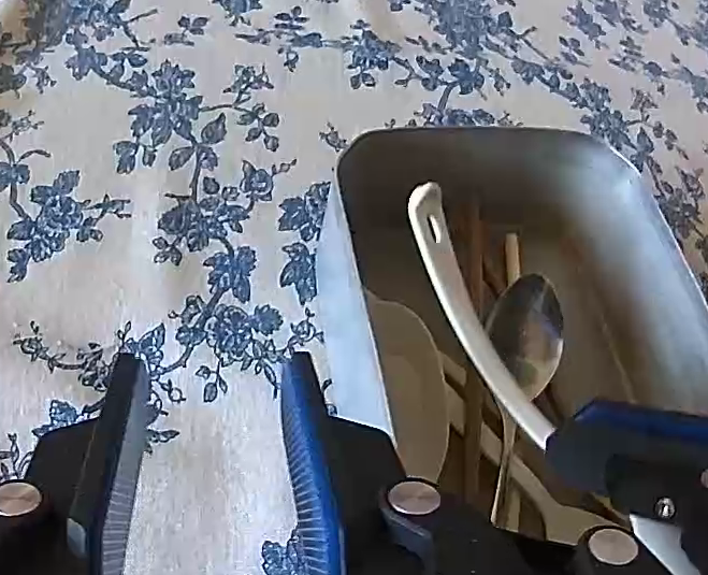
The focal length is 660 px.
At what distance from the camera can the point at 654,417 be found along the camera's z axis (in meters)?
0.15

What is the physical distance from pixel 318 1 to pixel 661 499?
1.046ft

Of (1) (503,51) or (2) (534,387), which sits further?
(1) (503,51)

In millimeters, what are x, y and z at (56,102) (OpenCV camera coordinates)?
(-136, -85, 274)

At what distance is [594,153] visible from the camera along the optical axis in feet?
0.79

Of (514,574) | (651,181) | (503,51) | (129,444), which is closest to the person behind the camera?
(514,574)

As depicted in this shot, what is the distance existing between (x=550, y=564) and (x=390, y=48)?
30.3 centimetres

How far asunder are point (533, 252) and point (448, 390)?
8.3cm

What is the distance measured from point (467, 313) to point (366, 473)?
4.43 inches

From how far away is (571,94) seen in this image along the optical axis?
34.7 centimetres

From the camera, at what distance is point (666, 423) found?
15.0cm

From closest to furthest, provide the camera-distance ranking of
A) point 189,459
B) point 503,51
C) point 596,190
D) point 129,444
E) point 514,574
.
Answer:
point 514,574 → point 129,444 → point 189,459 → point 596,190 → point 503,51

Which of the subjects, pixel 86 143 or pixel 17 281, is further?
pixel 86 143

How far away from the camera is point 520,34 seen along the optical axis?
377 millimetres

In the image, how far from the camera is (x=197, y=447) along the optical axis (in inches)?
7.93

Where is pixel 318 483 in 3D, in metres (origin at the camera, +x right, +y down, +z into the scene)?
(-0.004, 0.027, 0.088)

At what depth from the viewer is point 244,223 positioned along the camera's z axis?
25.5 centimetres

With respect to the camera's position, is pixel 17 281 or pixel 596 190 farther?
pixel 596 190

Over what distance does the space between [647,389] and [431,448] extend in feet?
0.30

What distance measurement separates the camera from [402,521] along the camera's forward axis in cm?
8.0

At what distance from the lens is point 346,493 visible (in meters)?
0.09

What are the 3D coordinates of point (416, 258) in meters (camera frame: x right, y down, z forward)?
(0.024, -0.011, 0.256)

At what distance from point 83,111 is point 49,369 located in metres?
0.13
